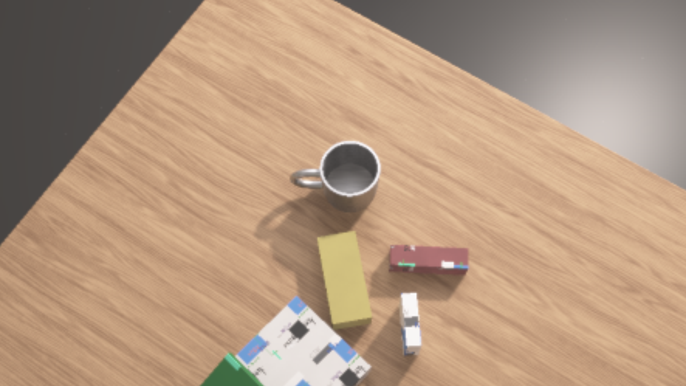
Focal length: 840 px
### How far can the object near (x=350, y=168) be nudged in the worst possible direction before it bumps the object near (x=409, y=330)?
4.9 in

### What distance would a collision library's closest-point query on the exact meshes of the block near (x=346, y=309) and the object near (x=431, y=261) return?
1.3 in

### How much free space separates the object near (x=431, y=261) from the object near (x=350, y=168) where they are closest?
2.4 in

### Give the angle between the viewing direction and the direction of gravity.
23 degrees

